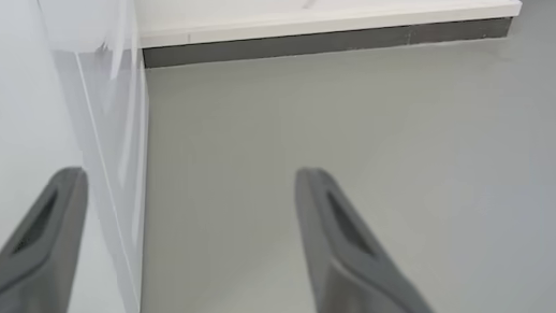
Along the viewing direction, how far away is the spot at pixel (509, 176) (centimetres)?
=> approx. 79.7 cm
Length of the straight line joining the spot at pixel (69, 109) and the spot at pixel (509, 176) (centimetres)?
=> approx. 64.9 cm
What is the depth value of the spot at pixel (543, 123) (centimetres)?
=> approx. 88.4 cm
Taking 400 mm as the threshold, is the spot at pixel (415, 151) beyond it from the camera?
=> yes
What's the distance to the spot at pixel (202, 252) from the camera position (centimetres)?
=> approx. 68.4 cm
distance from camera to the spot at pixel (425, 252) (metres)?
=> approx. 0.695 m
